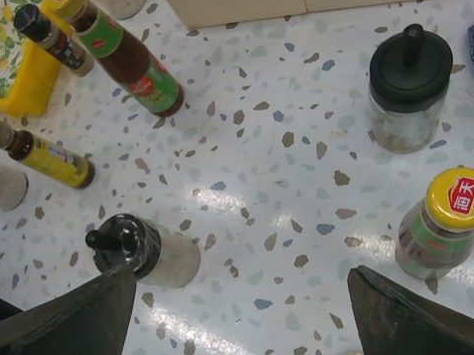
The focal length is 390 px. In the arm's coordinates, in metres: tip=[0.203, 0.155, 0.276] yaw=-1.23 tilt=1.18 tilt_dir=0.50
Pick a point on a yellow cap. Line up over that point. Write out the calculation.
Yellow cap: at (461, 195)
Spot straight below the gripper: (334, 312)
Offset right in the picture ≈ 0.093 m
Offset up in the picture ≈ 0.047 m
Picture right, in the arm's axes = (cos(yaw), sin(yaw)) = (cos(-1.23), sin(-1.23)) = (0.334, -0.942)
Picture up, in the arm's axes = (-sin(yaw), cos(yaw)) = (0.942, 0.334)
Move = offset right × picture right + offset up × picture up = 0.093 × (0.334, -0.942) + 0.047 × (0.942, 0.334) = (0.075, -0.072) m
Goal = tip + move = (0.203, 0.155) + (0.075, -0.072) = (0.278, 0.083) m
Length of the move = √(0.075² + (-0.072)²) = 0.104 m
Lined up before moving (within 0.02 m)? 0.104 ≥ 0.02, so no
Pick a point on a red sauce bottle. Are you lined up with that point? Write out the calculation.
Red sauce bottle: at (121, 54)
Spot straight below the gripper: (334, 312)
Offset right in the picture ≈ -0.183 m
Offset up in the picture ≈ 0.256 m
Picture right, in the arm's axes = (cos(yaw), sin(yaw)) = (cos(-1.23), sin(-1.23)) = (0.334, -0.942)
Picture up, in the arm's axes = (-sin(yaw), cos(yaw)) = (0.942, 0.334)
Move = offset right × picture right + offset up × picture up = -0.183 × (0.334, -0.942) + 0.256 × (0.942, 0.334) = (0.180, 0.258) m
Goal = tip + move = (0.203, 0.155) + (0.180, 0.258) = (0.383, 0.413) m
Length of the move = √(0.180² + 0.258²) = 0.315 m
Lined up (within 0.02 m)? 0.315 ≥ 0.02, so no
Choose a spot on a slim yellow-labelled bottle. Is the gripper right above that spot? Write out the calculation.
Slim yellow-labelled bottle: at (49, 158)
Spot straight below the gripper: (334, 312)
Offset right in the picture ≈ -0.309 m
Offset up in the picture ≈ 0.178 m
Picture right, in the arm's axes = (cos(yaw), sin(yaw)) = (cos(-1.23), sin(-1.23)) = (0.334, -0.942)
Picture up, in the arm's axes = (-sin(yaw), cos(yaw)) = (0.942, 0.334)
Move = offset right × picture right + offset up × picture up = -0.309 × (0.334, -0.942) + 0.178 × (0.942, 0.334) = (0.064, 0.351) m
Goal = tip + move = (0.203, 0.155) + (0.064, 0.351) = (0.267, 0.506) m
Length of the move = √(0.064² + 0.351²) = 0.357 m
Lined up (within 0.02 m)? 0.357 ≥ 0.02, so no
